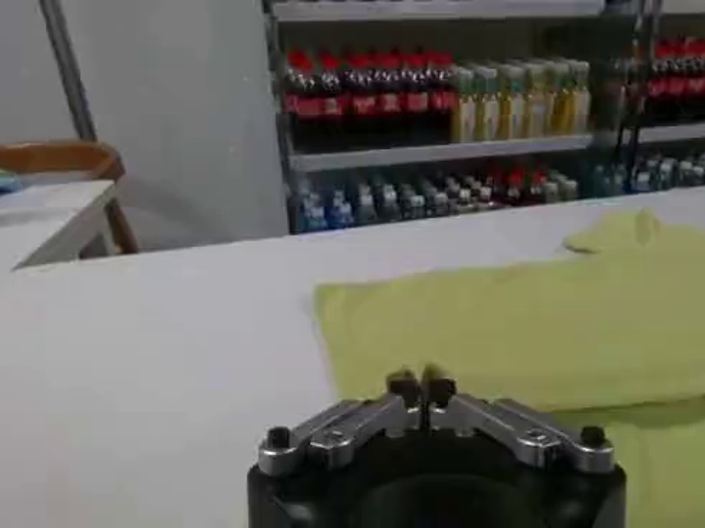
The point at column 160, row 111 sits 170.0 cm from the camera.
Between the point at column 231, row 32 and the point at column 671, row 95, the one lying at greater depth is the point at column 231, row 32.
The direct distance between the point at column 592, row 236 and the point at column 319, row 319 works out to 33.0 cm.
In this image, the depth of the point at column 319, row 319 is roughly 40.4 cm.
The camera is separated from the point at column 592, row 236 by 51.7 cm.
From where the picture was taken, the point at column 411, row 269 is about 47.8 cm away.
